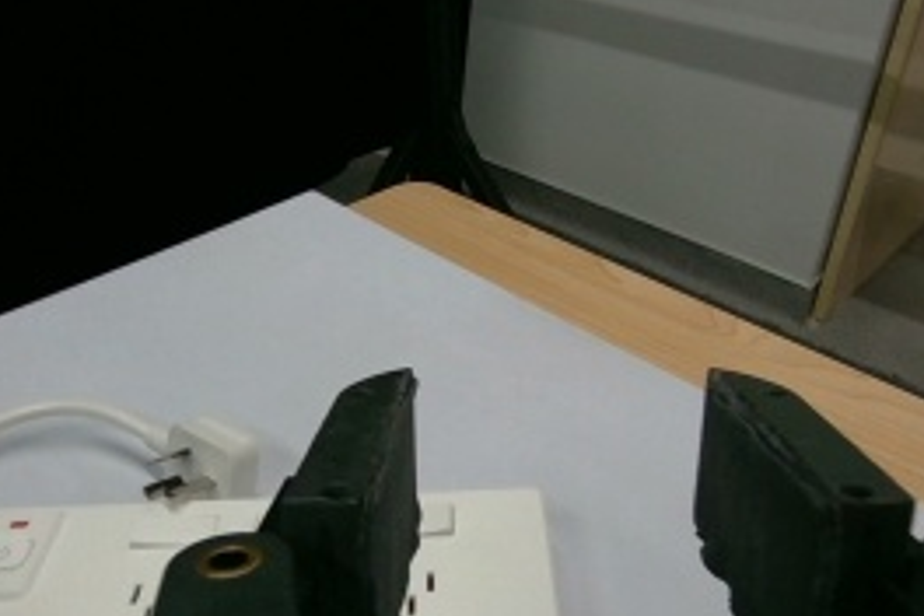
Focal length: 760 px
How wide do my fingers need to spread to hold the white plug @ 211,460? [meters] Approximately 0.031 m
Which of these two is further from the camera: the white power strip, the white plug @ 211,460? The white plug
